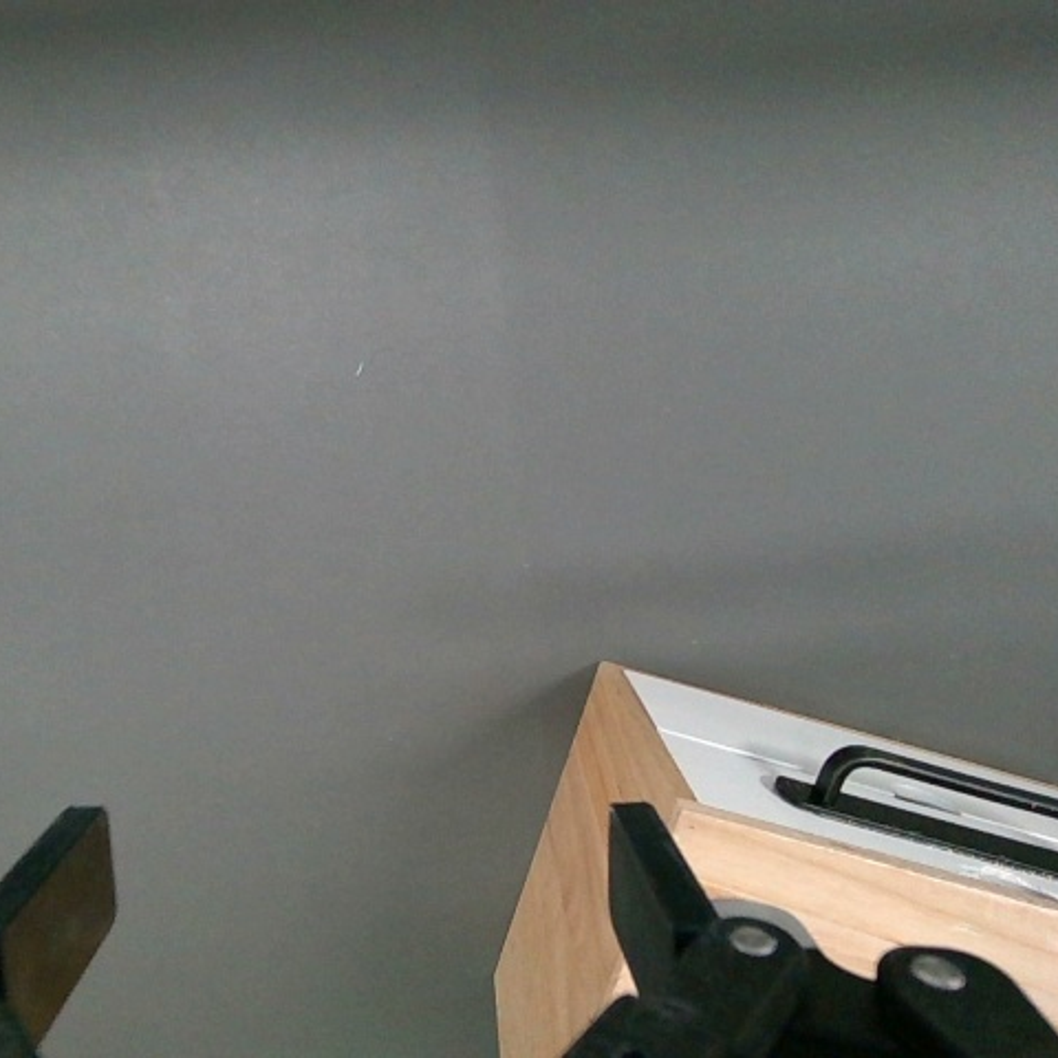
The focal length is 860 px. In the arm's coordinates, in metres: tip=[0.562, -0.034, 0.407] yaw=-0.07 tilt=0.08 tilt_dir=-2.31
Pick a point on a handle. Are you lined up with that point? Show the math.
Handle: at (970, 783)
Where the gripper would land: (431, 539)
Offset right in the image ≈ 0.272 m
Offset up in the image ≈ -0.101 m
Image right, in the arm's axes = (cos(yaw), sin(yaw)) = (cos(-0.07), sin(-0.07)) = (0.998, -0.070)
Image up, in the arm's axes = (-sin(yaw), cos(yaw)) = (0.070, 0.998)
Move = offset right · image right + offset up · image up = 0.272 · (0.998, -0.070) + (-0.101) · (0.070, 0.998) = (0.264, -0.120) m
Goal = tip + move = (0.562, -0.034) + (0.264, -0.120) = (0.826, -0.154) m
Length of the move = √(0.264² + (-0.120)²) = 0.290 m
Lined up (within 0.02 m)? 0.290 ≥ 0.02, so no
